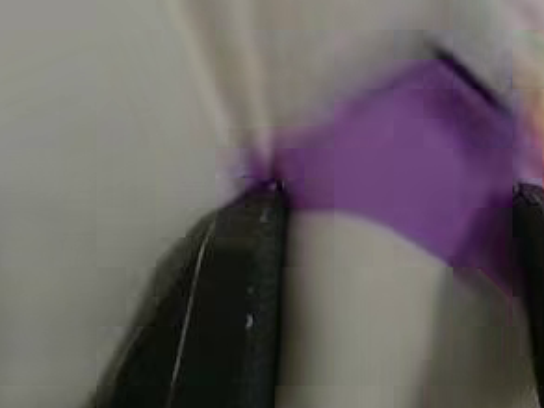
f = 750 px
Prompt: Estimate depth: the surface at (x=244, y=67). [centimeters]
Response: 10.0 centimeters.

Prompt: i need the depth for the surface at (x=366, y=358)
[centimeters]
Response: Close to 9.9 centimeters.

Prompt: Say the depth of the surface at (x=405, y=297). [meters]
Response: The camera is 0.101 meters from the surface at (x=405, y=297).

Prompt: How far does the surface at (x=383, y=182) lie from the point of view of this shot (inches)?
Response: I'd estimate 4.0 inches.

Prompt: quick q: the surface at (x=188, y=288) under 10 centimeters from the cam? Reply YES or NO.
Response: YES.

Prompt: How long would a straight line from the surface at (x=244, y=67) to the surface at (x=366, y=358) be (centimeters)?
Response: That's roughly 4.0 centimeters.

